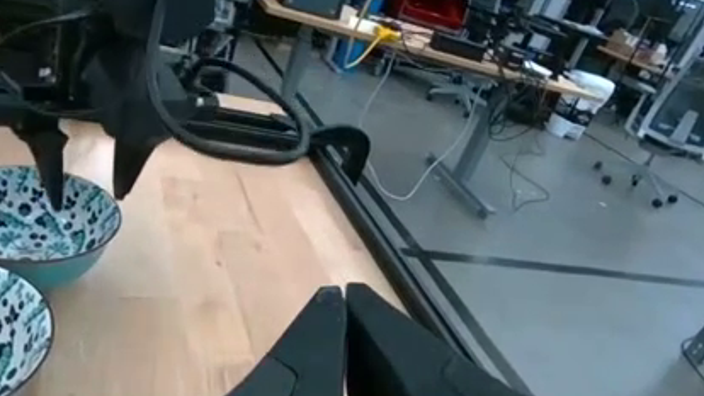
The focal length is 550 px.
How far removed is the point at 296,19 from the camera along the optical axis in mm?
2220

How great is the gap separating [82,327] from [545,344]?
6.795 feet

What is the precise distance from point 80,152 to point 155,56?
31.5 centimetres

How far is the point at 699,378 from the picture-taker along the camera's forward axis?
2.324m

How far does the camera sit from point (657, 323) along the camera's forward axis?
8.601ft

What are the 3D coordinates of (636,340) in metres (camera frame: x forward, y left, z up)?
(2.415, -1.174, -0.597)

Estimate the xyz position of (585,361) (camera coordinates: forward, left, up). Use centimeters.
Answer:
(215.2, -86.7, -61.4)

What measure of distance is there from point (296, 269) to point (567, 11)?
5321 millimetres

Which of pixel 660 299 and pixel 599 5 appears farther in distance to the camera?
pixel 599 5

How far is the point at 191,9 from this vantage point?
11.92 inches

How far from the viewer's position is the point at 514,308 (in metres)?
2.308

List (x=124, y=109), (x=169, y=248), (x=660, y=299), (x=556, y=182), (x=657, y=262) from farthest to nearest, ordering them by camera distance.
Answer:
(x=556, y=182) > (x=657, y=262) > (x=660, y=299) > (x=169, y=248) > (x=124, y=109)

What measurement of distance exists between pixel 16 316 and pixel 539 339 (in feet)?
7.042

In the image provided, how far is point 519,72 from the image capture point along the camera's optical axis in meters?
2.705

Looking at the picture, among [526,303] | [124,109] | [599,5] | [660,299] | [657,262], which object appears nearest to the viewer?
[124,109]

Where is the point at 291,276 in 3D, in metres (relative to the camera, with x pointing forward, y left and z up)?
(0.492, 0.056, -0.071)

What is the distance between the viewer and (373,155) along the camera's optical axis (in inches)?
130.80

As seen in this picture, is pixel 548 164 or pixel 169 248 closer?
pixel 169 248

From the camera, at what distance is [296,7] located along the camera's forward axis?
227.2cm

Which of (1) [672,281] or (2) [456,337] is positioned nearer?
(2) [456,337]

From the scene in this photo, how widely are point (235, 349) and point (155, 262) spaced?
0.359 ft

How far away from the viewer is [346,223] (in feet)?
2.023

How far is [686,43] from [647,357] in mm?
3723
